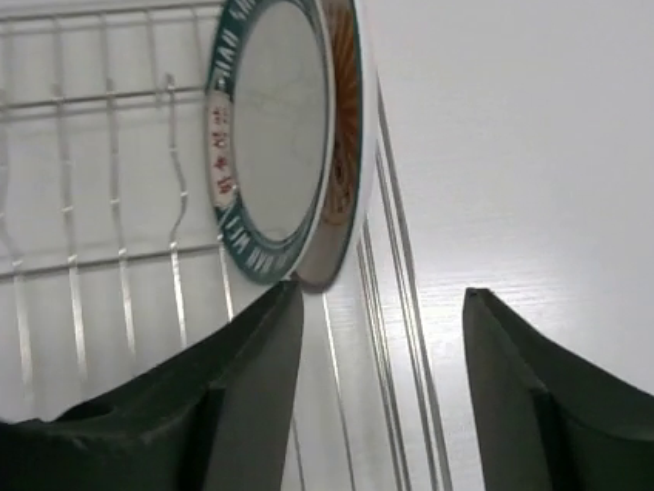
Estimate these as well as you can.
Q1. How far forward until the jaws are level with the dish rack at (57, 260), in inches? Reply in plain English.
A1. The approach-axis offset between the TCP and the dish rack at (57, 260) is 6.0 in.

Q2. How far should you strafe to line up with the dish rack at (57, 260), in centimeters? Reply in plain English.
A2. Laterally, the dish rack at (57, 260) lies away from the gripper tips by 20.9 cm to the left.

